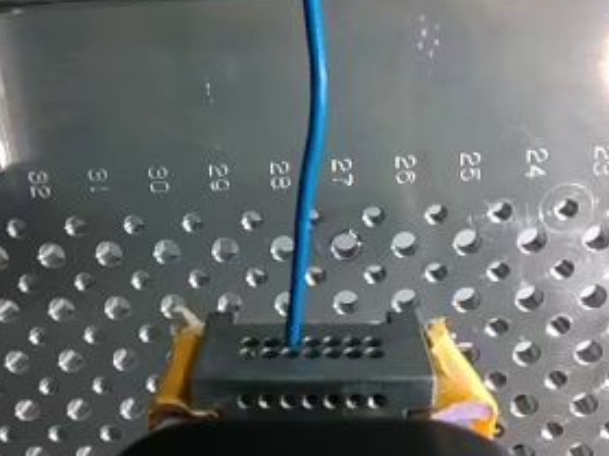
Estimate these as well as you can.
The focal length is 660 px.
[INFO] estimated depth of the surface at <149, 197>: 21.7cm.
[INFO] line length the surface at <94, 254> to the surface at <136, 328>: 3.0cm.
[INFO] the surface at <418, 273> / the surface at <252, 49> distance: 8.9cm.
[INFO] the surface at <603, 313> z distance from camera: 21.8cm.
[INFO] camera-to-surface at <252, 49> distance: 20.2cm.
